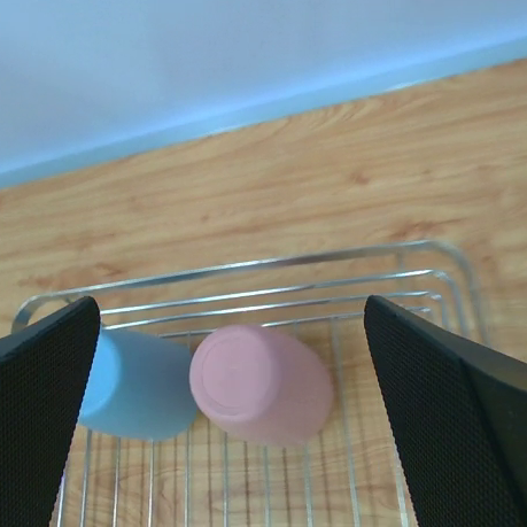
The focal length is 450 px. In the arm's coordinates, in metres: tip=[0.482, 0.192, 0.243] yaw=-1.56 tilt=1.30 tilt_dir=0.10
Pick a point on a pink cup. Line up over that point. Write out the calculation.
Pink cup: pixel (258, 382)
Where the gripper would land: (295, 362)
Error right in the image ≈ -0.017 m
Error up in the image ≈ -0.012 m
Image right, in the arm's axes = (cos(yaw), sin(yaw)) = (cos(-1.56), sin(-1.56)) = (0.011, -1.000)
Image up, in the arm's axes = (-sin(yaw), cos(yaw)) = (1.000, 0.011)
Move = error right · image right + error up · image up = -0.017 · (0.011, -1.000) + (-0.012) · (1.000, 0.011) = (-0.012, 0.017) m
New position = tip + move = (0.482, 0.192) + (-0.012, 0.017) = (0.470, 0.209) m
Distance to move = √((-0.012)² + 0.017²) = 0.021 m
Lined up to begin with (within 0.02 m)? 0.021 ≥ 0.02, so no
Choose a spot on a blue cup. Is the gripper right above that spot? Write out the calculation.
Blue cup: pixel (139, 397)
Where the gripper would land: (295, 362)
Error right in the image ≈ -0.100 m
Error up in the image ≈ -0.014 m
Image right, in the arm's axes = (cos(yaw), sin(yaw)) = (cos(-1.56), sin(-1.56)) = (0.011, -1.000)
Image up, in the arm's axes = (-sin(yaw), cos(yaw)) = (1.000, 0.011)
Move = error right · image right + error up · image up = -0.100 · (0.011, -1.000) + (-0.014) · (1.000, 0.011) = (-0.015, 0.100) m
New position = tip + move = (0.482, 0.192) + (-0.015, 0.100) = (0.467, 0.292) m
Distance to move = √((-0.015)² + 0.100²) = 0.101 m
Lined up (within 0.02 m)? 0.101 ≥ 0.02, so no
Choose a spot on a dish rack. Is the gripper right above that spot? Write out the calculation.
Dish rack: pixel (200, 478)
Where the gripper would land: (295, 362)
Error right in the image ≈ -0.105 m
Error up in the image ≈ -0.064 m
Image right, in the arm's axes = (cos(yaw), sin(yaw)) = (cos(-1.56), sin(-1.56)) = (0.011, -1.000)
Image up, in the arm's axes = (-sin(yaw), cos(yaw)) = (1.000, 0.011)
Move = error right · image right + error up · image up = -0.105 · (0.011, -1.000) + (-0.064) · (1.000, 0.011) = (-0.065, 0.104) m
New position = tip + move = (0.482, 0.192) + (-0.065, 0.104) = (0.417, 0.296) m
Distance to move = √((-0.065)² + 0.104²) = 0.123 m
Lined up (within 0.02 m)? 0.123 ≥ 0.02, so no
